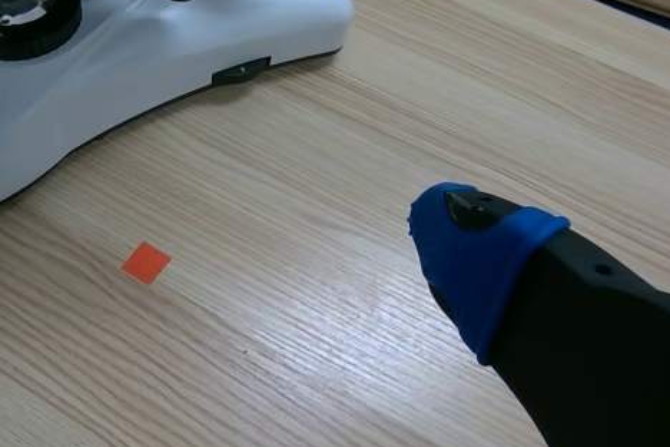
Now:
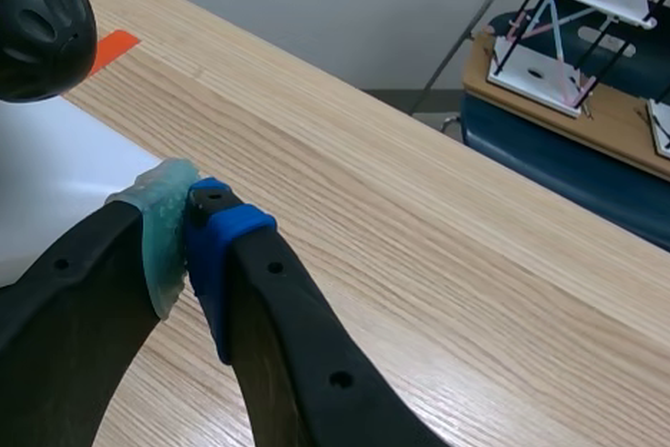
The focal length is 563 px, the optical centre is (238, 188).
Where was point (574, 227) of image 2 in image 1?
[612, 23]
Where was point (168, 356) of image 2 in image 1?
[341, 109]
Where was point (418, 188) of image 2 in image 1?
[492, 3]
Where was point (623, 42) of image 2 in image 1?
out of view
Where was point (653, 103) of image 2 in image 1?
out of view
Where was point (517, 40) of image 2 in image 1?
out of view
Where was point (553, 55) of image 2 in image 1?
out of view
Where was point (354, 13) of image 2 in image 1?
out of view
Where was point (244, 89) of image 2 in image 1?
out of view
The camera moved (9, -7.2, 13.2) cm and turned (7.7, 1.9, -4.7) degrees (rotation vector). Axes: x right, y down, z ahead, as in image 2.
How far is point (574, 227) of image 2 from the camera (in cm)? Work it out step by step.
Match in image 1: (612, 23)
Lens distortion: too large to triangulate
Depth: about 34.4 cm
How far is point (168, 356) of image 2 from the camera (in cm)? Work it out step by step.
Match in image 1: (341, 109)
Lens distortion: small
With the camera's turn undone = (341, 109) rotated by (-7.7, -1.9, 4.7) degrees = (324, 193)
Disparity in y = 193 - 356 = -163 px
Pixels from centre = 193 - 188 = 5 px
Depth = (focal length * move down - pixels from centre * move ahead) / disparity = (563 * (-7.2) - 5 * 13.2) / (-163) = (-4053.6 - 66) / (-163) = -4119.6 / (-163) = 25.3 cm
